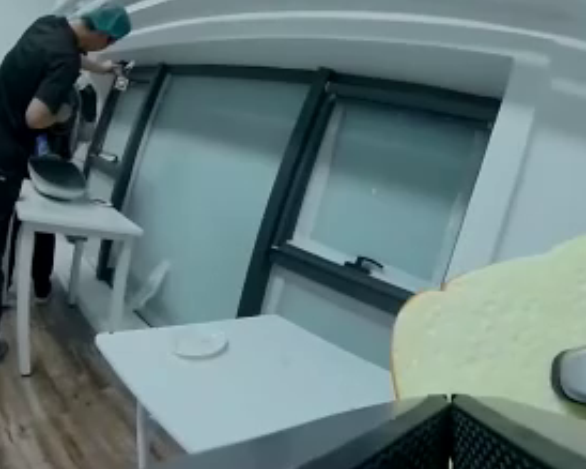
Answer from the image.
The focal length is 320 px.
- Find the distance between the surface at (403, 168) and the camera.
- 127.6 cm
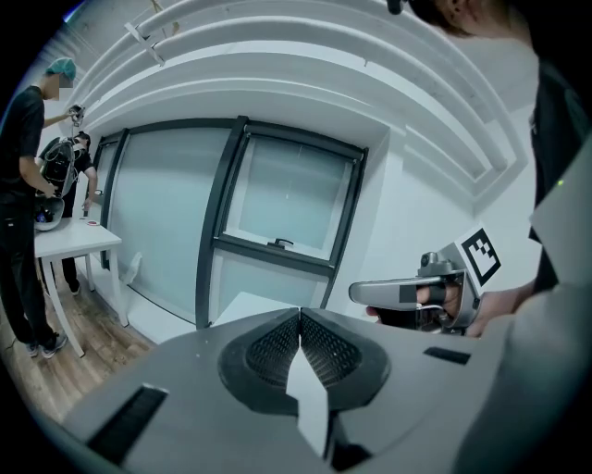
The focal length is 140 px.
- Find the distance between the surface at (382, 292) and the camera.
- 13.9 cm
